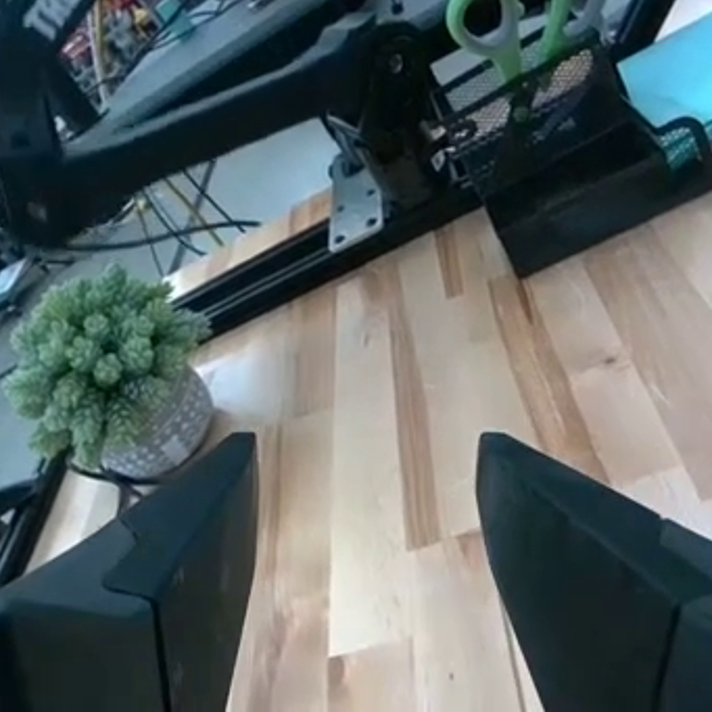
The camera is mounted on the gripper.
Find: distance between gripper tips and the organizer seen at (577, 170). 38.8 cm away.
